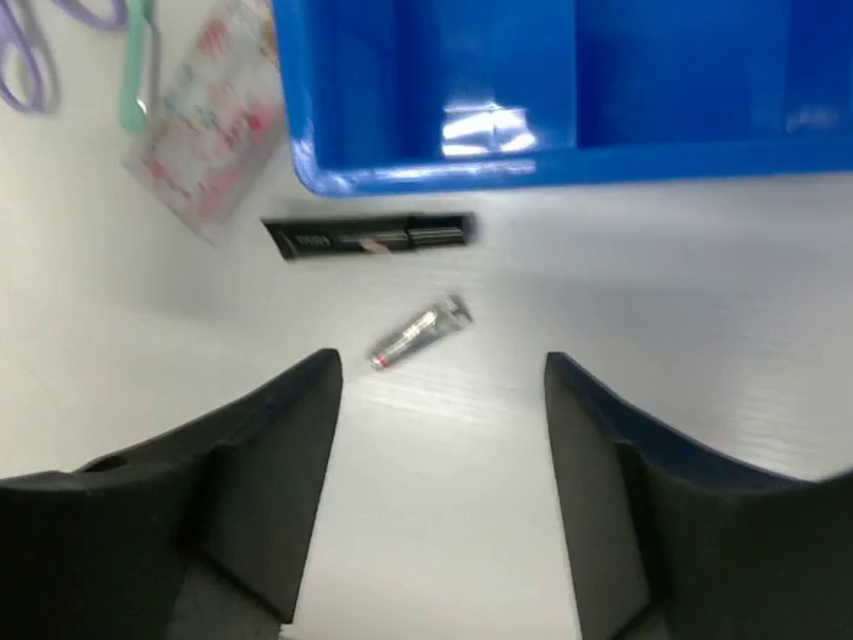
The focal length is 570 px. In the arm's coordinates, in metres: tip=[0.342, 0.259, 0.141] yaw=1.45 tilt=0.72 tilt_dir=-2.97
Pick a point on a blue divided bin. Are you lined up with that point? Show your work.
Blue divided bin: at (442, 71)
Going straight down, the gripper lands at: (516, 285)
Offset right in the picture ≈ -0.034 m
Offset up in the picture ≈ 0.095 m
Picture right, in the arm's axes = (cos(yaw), sin(yaw)) = (cos(1.45), sin(1.45)) = (0.121, 0.993)
Picture up, in the arm's axes = (-sin(yaw), cos(yaw)) = (-0.993, 0.121)
Move = offset right × picture right + offset up × picture up = -0.034 × (0.121, 0.993) + 0.095 × (-0.993, 0.121) = (-0.098, -0.022) m
New position = tip + move = (0.342, 0.259) + (-0.098, -0.022) = (0.244, 0.237) m
Length of the move = √((-0.098)² + (-0.022)²) = 0.100 m
Lined up (within 0.02 m)? 0.100 ≥ 0.02, so no
